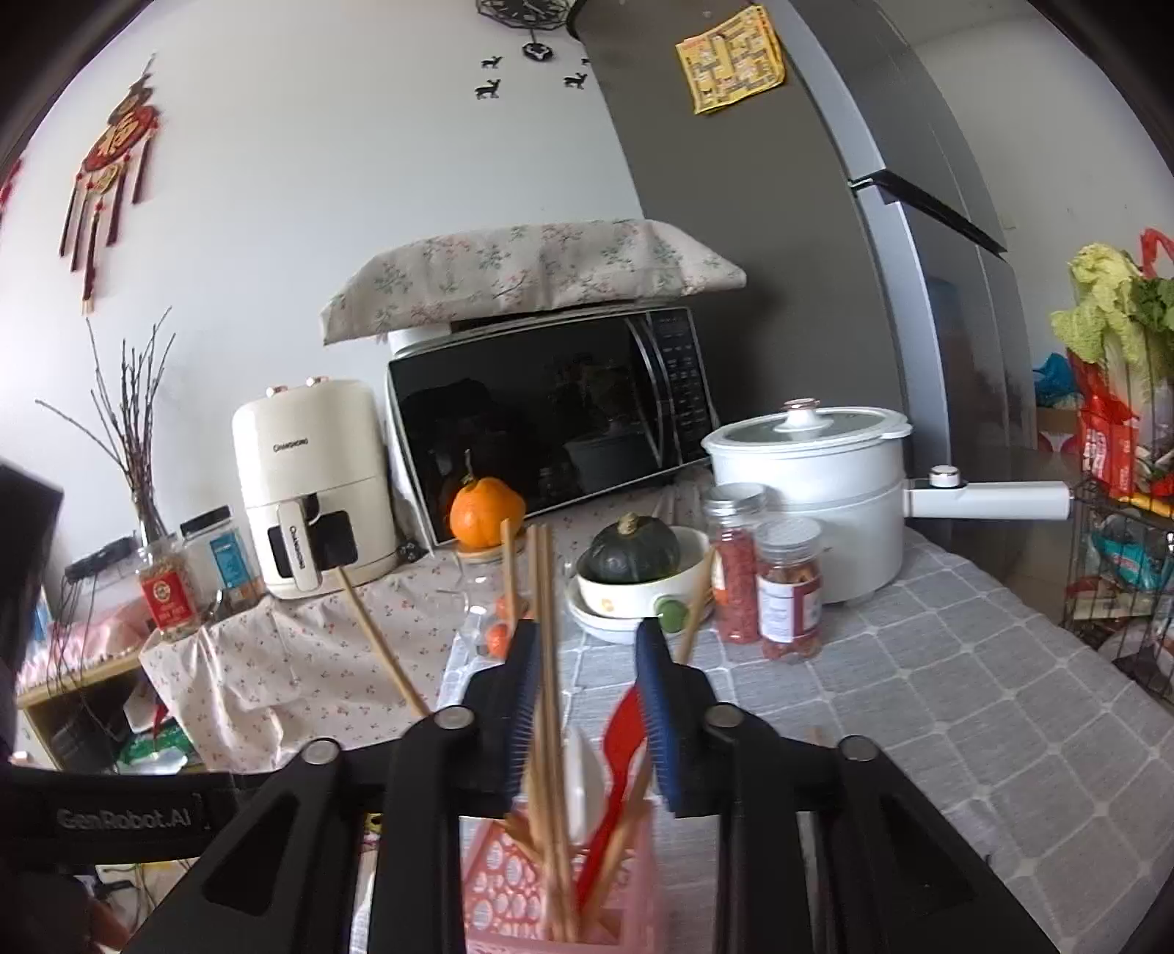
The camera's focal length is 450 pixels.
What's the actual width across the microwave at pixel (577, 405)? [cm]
Approximately 25.8 centimeters.
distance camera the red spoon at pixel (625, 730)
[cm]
I'd estimate 16.1 centimeters.
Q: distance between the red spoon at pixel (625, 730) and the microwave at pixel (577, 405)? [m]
0.494 meters
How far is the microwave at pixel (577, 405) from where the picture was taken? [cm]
The microwave at pixel (577, 405) sits about 59.6 centimeters away.
